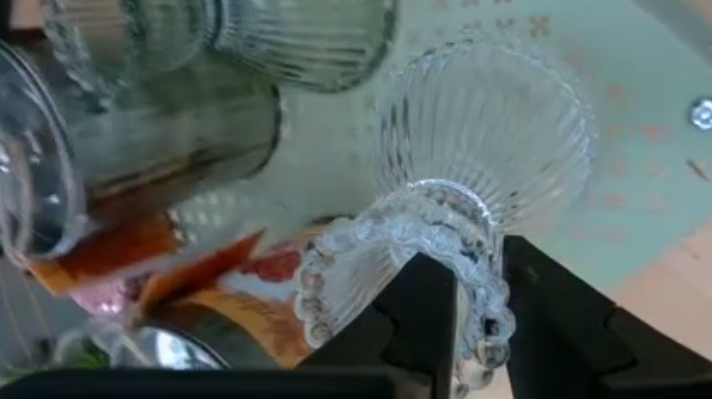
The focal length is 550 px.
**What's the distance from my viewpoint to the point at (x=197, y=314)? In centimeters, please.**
17.3 centimetres

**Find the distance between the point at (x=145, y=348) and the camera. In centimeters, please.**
17.8 centimetres

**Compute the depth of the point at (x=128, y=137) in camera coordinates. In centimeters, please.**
18.5 centimetres

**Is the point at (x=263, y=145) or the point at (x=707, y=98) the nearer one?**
The point at (x=707, y=98)

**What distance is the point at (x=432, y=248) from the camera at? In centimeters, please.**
9.6 centimetres

